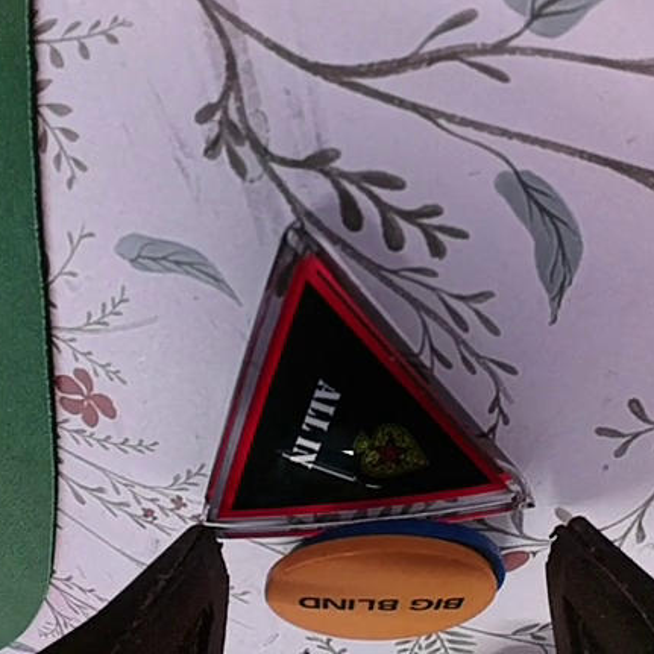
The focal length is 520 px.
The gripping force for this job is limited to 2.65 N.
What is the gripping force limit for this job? The gripping force limit is 2.65 N.
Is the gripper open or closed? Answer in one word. Open
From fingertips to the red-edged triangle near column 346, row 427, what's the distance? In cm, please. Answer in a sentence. The fingertips are 2.9 cm from the red-edged triangle near column 346, row 427.
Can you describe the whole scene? A black triangular piece with a red border and clear edges, marked "ALL IN", lies on a pale surface printed with branches, leaves and flowers. Next to it is an orange and blue disc marked "BIG BLIND", which appears upside down. A green object with a rounded corner runs along the left side, and two dark gripper fingers show at the bottom corners.
